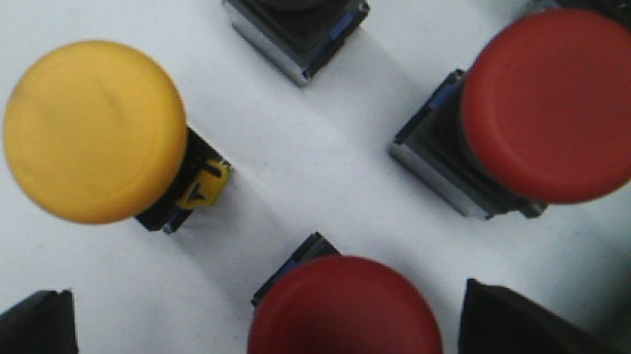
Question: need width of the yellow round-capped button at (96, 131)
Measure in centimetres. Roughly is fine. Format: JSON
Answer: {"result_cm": 4}

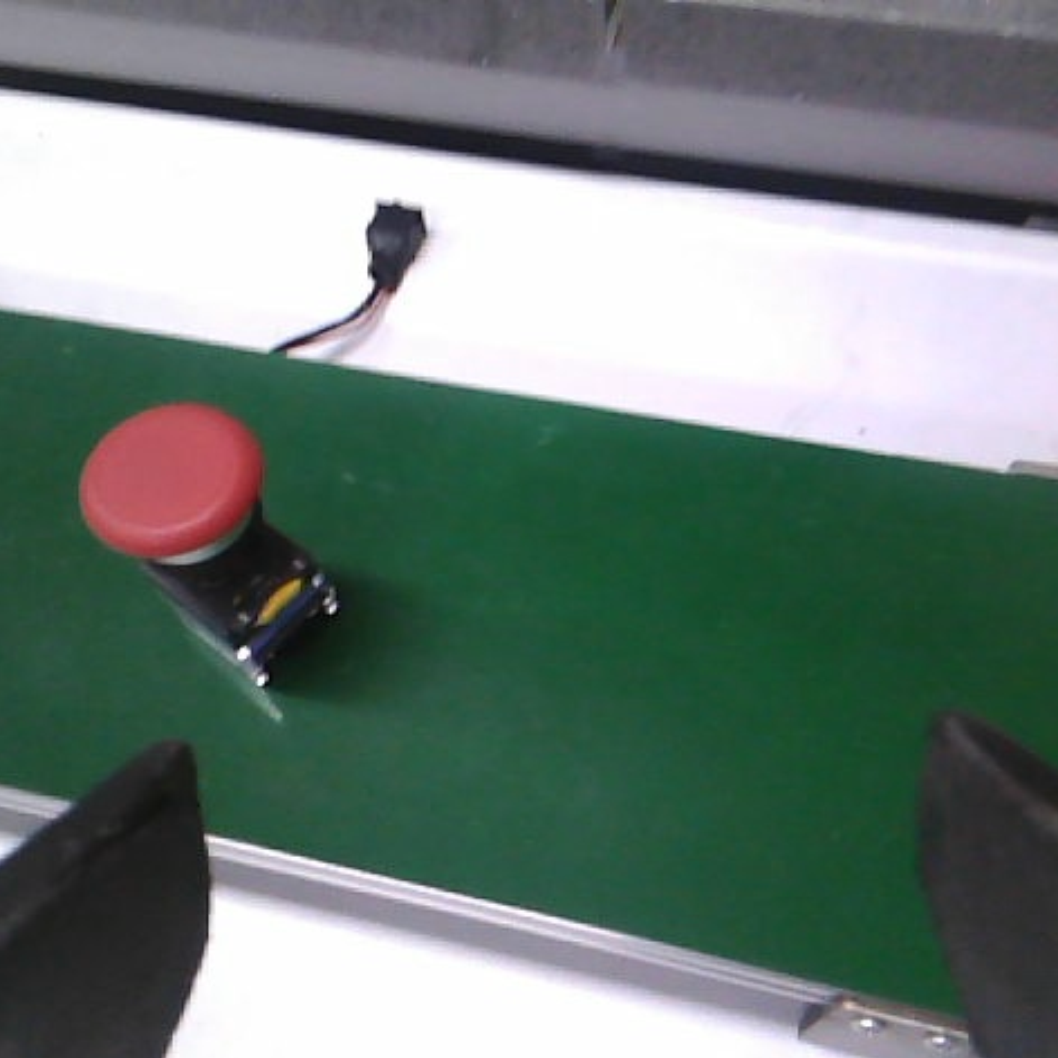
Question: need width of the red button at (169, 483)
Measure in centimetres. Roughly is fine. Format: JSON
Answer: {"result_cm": 3}

